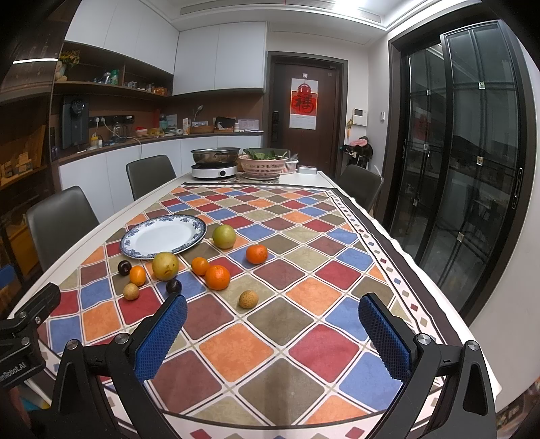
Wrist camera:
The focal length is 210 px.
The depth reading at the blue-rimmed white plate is 45.5 cm.
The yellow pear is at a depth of 29.8 cm.
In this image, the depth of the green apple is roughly 39.9 cm.
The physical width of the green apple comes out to 4.9 cm.
